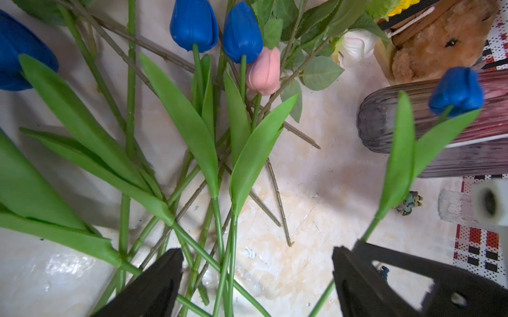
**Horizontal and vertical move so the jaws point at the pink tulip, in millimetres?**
7 right, 79 up

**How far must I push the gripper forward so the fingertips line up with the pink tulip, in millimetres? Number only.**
120

